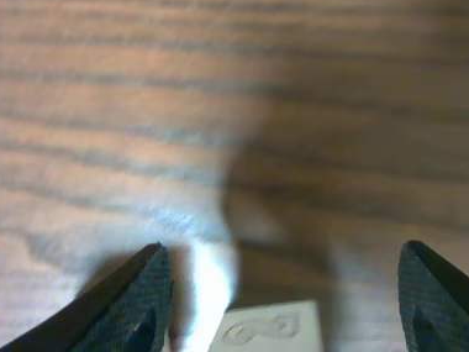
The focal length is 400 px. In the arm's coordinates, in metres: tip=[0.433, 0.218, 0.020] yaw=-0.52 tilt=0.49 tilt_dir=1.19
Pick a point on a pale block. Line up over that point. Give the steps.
Pale block: pixel (272, 326)
Going straight down, the gripper lands at: (285, 247)
Gap right in the image ≈ -0.004 m
Gap up in the image ≈ -0.024 m
Image right, in the arm's axes = (cos(yaw), sin(yaw)) = (cos(-0.52), sin(-0.52)) = (0.868, -0.497)
Image up, in the arm's axes = (-sin(yaw), cos(yaw)) = (0.497, 0.868)
Move = gap right · image right + gap up · image up = -0.004 · (0.868, -0.497) + (-0.024) · (0.497, 0.868) = (-0.015, -0.019) m
New position = tip + move = (0.433, 0.218) + (-0.015, -0.019) = (0.418, 0.199) m
Length of the move = √((-0.015)² + (-0.019)²) = 0.024 m
Lined up to begin with (within 0.02 m)? 0.024 ≥ 0.02, so no
